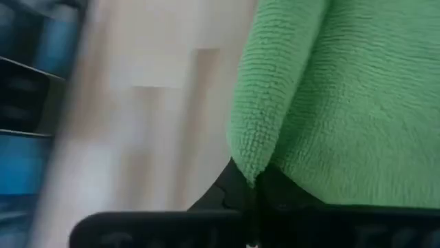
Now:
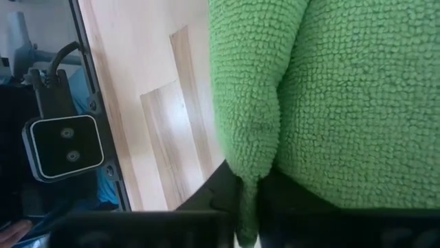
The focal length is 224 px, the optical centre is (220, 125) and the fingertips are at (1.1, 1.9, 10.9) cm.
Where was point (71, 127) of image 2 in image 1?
[31, 80]
